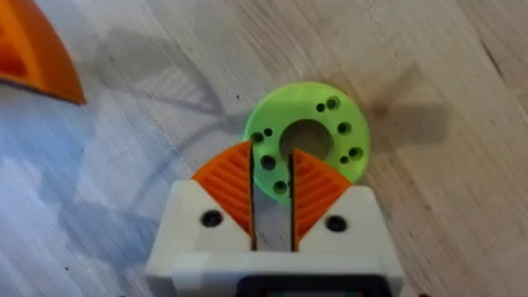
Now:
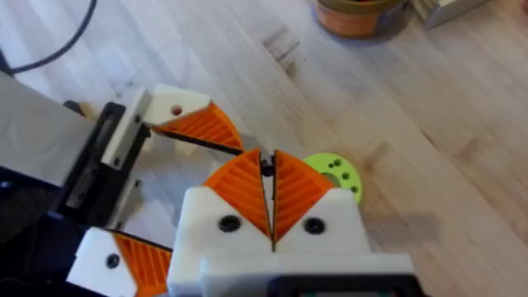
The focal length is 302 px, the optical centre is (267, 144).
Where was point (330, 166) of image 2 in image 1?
[319, 108]
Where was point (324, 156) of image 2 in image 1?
[308, 89]
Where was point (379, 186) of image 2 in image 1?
[396, 143]
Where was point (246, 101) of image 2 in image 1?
out of view
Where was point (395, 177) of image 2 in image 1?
[424, 129]
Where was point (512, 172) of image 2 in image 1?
out of view
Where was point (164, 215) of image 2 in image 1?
[26, 186]
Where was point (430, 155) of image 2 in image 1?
[489, 92]
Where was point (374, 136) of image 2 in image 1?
[396, 53]
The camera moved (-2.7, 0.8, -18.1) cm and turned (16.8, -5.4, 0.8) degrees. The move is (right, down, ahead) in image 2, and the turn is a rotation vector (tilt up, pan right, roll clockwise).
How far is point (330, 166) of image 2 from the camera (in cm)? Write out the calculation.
In image 1: (319, 108)
Lens distortion: small
With the camera's turn undone = (319, 108) rotated by (-16.8, 5.4, -0.8) degrees = (350, 197)
Shift in y = 197 - 166 = 31 px
Pixels from centre = 197 - 144 = 53 px
Depth = (focal length * move down - pixels from centre * move ahead) / shift = (302 * 0.8 - 53 * (-18.1)) / 31 = (241.6 - (-959.3)) / 31 = 1200.9 / 31 = 38.7 cm
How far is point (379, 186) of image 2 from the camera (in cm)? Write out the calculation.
In image 1: (396, 143)
Lens distortion: small
With the camera's turn undone = (396, 143) rotated by (-16.8, 5.4, -0.8) degrees = (439, 234)
Shift in x = 439 - 379 = 60 px
Pixels from centre = 439 - 267 = 172 px
Depth = (focal length * move right - pixels from centre * move ahead) / shift = (302 * (-2.7) - 172 * (-18.1)) / 60 = (-815.4 - (-3113.2)) / 60 = 2297.8 / 60 = 38.3 cm
